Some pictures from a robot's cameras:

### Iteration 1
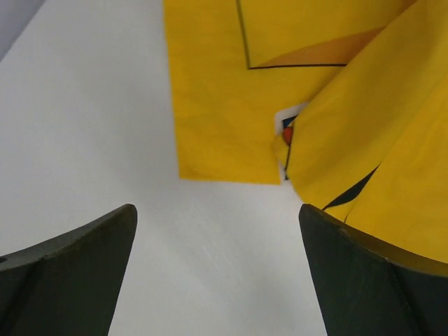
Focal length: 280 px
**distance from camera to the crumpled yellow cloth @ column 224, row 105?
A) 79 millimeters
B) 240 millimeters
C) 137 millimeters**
B) 240 millimeters


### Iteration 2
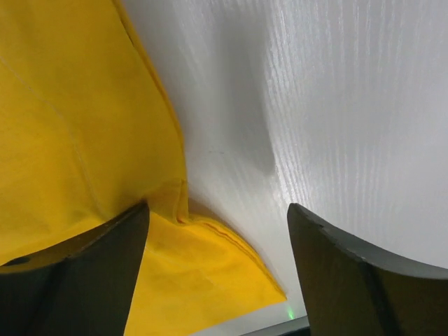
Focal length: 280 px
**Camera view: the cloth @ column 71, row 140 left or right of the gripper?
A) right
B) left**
B) left


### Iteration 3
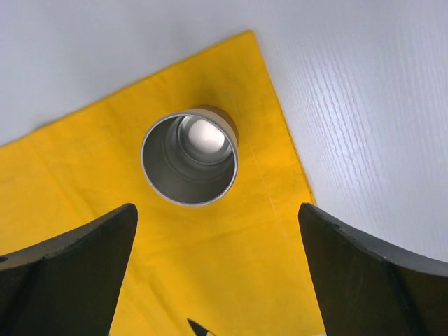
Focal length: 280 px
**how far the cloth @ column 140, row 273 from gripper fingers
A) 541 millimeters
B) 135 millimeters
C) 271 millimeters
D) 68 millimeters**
C) 271 millimeters

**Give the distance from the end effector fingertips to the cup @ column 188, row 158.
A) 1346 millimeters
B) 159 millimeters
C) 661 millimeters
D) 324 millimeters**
B) 159 millimeters


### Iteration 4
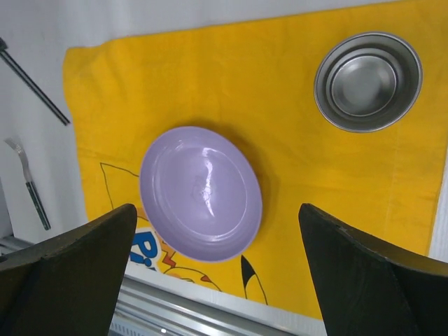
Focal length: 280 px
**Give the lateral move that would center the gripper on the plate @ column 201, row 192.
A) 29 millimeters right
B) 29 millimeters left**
B) 29 millimeters left

